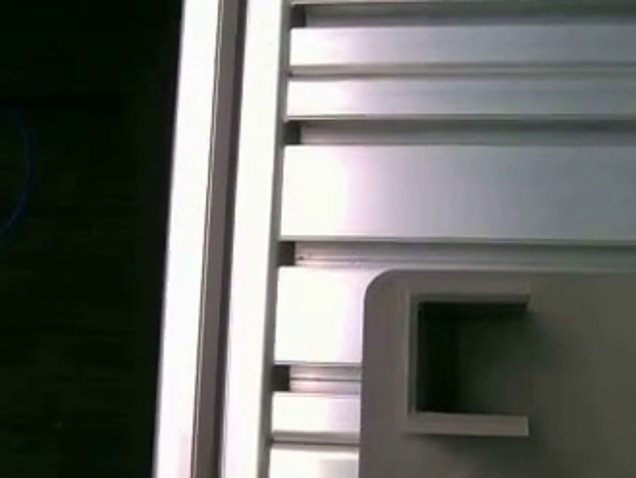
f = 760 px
A string stretched from point [128, 282] to point [29, 106] would measure 12.7 inches.
Of point [280, 380] and point [116, 453], the one nearer the lens is point [280, 380].
Measured from the camera, point [432, 135] is 9.3 inches away.
The photo places point [41, 4] at a depth of 50.5 inches.
